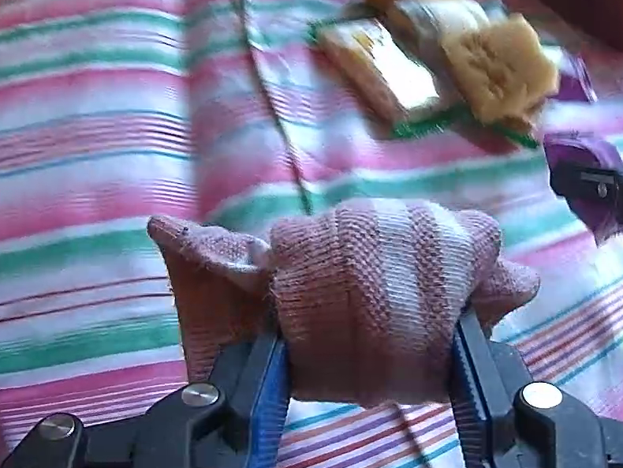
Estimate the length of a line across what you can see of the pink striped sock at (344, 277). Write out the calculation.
True span ~ 4.4 cm
Endpoints: (339, 204), (355, 404)
Apparent span = sqrt((355 - 339)**2 + (404 - 204)**2) = 201 px
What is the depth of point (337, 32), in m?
0.310
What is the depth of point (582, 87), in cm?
31.2
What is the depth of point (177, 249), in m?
0.113
